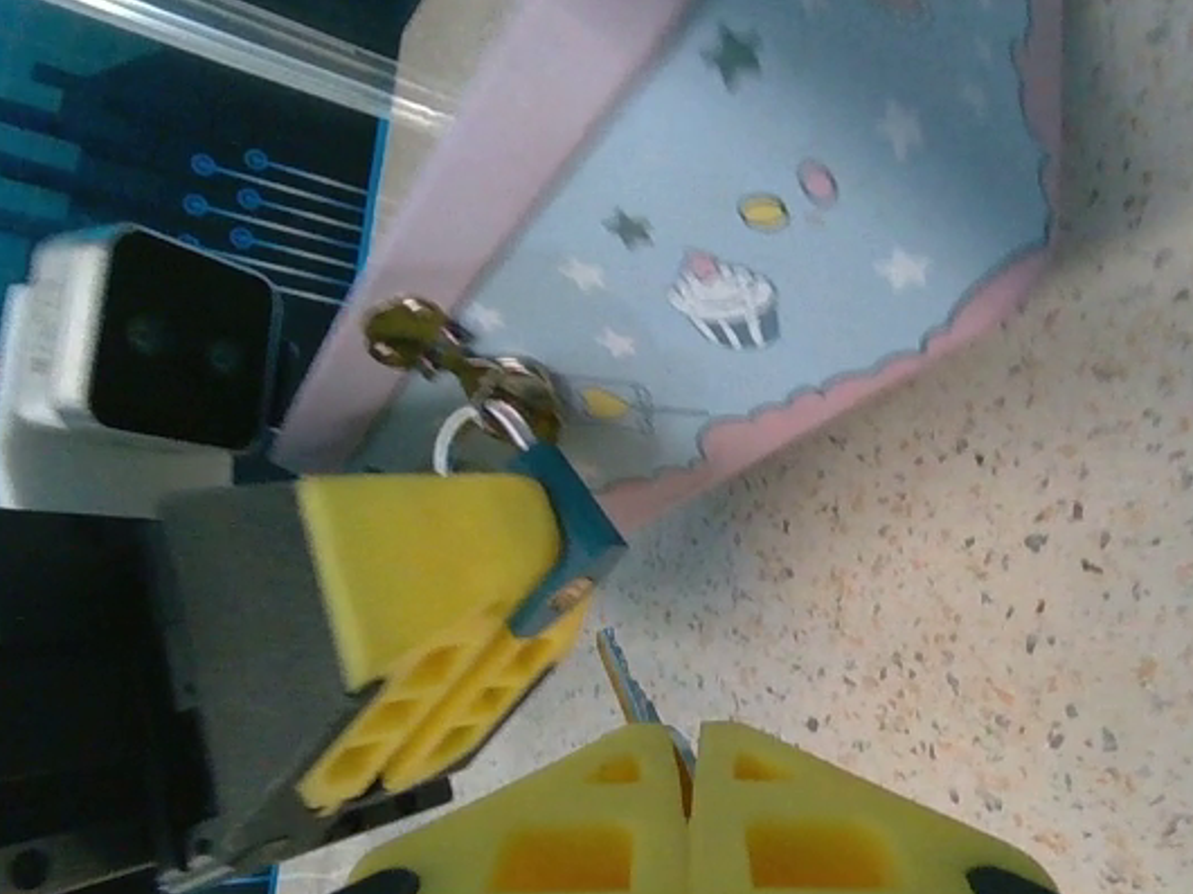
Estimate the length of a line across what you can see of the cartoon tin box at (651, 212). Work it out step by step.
True size ~ 9.1 cm
Edges: (399, 212), (1052, 212)
Size in pixels = 1052 - 399 = 653 px
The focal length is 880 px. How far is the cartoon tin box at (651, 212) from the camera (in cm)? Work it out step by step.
Distance from the camera = focal length * true size / size in pixels = 880 * 9.1 / 653 = 12.3 cm
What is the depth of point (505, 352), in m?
0.152
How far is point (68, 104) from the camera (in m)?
0.696
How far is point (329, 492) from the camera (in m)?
0.136
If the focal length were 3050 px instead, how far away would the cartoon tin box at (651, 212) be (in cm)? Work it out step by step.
Distance from the camera = focal length * true size / size in pixels = 3050 * 9.1 / 653 = 42.5 cm
